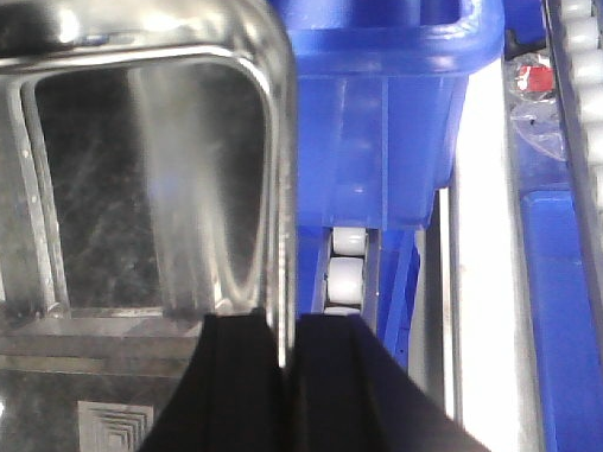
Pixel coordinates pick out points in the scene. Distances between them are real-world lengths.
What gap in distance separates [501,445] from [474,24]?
20.4cm

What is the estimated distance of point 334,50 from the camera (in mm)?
251

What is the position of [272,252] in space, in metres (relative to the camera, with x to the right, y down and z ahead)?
(-0.007, 0.006, 0.137)

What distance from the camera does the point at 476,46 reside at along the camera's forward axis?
24.4 cm

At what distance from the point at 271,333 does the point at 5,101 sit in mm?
134

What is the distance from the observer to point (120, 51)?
0.169 meters

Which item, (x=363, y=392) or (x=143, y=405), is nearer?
(x=363, y=392)

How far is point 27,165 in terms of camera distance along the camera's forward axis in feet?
0.644

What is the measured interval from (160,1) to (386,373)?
115 mm

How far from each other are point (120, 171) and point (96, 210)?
0.057 feet

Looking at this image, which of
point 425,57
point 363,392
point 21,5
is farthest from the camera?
point 425,57

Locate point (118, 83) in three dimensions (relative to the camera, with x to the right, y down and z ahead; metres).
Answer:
(-0.056, -0.043, 0.174)

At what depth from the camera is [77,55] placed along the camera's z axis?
0.560 ft

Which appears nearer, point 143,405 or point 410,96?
point 143,405

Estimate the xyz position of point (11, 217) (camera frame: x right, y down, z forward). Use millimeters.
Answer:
(-103, -3, 204)

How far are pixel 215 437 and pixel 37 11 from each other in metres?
0.132

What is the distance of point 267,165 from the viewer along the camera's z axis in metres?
0.173

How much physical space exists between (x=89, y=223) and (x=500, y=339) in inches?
9.19

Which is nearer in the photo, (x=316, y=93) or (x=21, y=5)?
(x=21, y=5)

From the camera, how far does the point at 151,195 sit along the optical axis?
0.599 ft

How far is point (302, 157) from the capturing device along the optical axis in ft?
1.091

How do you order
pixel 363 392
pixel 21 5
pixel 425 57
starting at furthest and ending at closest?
pixel 425 57 > pixel 21 5 > pixel 363 392

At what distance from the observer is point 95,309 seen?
0.650ft
